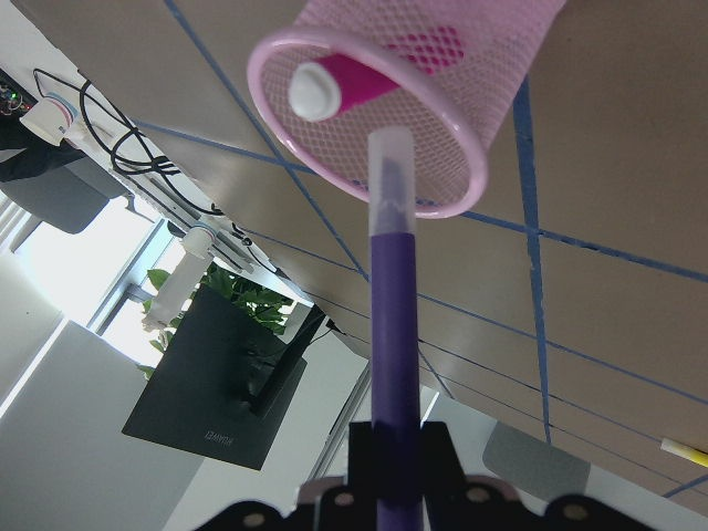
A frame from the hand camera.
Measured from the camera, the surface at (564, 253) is 14.9 inches away.
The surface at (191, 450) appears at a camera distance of 43.5 inches.
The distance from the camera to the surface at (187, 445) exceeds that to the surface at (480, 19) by 36.8 inches.
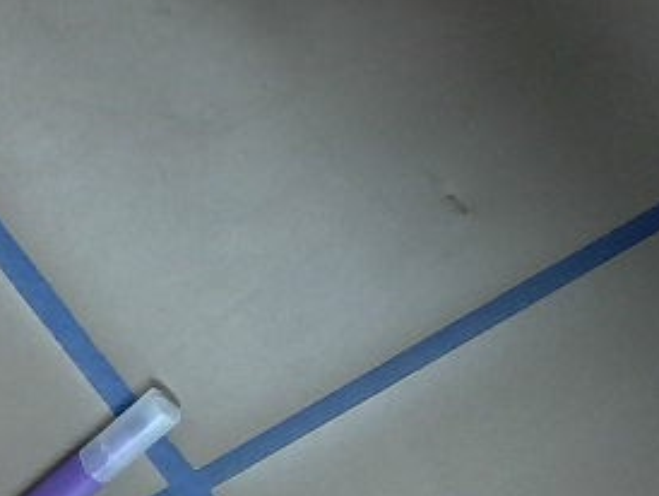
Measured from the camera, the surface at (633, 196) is 15.5 inches away.
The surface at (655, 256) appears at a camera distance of 15.9 inches.
